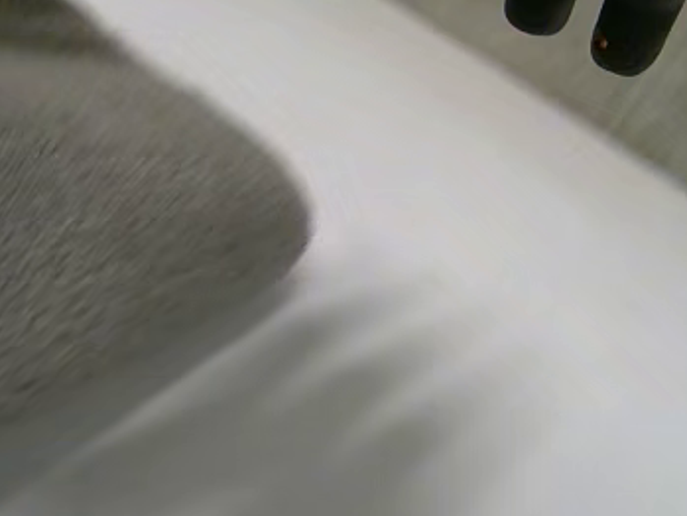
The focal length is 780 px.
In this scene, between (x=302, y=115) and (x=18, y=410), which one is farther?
(x=302, y=115)

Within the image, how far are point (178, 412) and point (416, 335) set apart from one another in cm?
10.6

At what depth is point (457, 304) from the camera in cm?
31.8

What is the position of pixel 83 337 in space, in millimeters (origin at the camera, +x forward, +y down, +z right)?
(216, 23, -74)

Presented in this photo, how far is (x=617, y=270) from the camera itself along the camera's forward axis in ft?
1.36

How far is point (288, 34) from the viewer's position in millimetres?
515

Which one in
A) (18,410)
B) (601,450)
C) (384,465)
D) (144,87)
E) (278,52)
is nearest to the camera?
(18,410)

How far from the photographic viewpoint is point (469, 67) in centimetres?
63.8

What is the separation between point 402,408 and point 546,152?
327 mm

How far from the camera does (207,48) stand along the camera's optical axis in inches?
17.13

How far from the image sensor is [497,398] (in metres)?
0.28

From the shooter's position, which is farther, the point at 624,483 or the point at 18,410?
the point at 624,483

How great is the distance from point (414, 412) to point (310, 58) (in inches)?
11.84

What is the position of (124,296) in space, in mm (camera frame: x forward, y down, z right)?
(237, 12, -68)

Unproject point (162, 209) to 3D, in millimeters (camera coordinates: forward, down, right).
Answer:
(279, -18, -66)

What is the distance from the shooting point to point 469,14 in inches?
26.96

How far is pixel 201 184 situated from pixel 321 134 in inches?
4.52

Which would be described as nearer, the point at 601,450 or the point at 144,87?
the point at 601,450

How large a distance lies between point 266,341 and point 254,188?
89 millimetres

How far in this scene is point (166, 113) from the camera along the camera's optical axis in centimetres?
33.7

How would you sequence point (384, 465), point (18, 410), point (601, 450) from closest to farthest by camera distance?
point (18, 410) → point (384, 465) → point (601, 450)

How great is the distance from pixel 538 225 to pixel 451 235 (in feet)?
0.24

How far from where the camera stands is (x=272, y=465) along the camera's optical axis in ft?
0.69
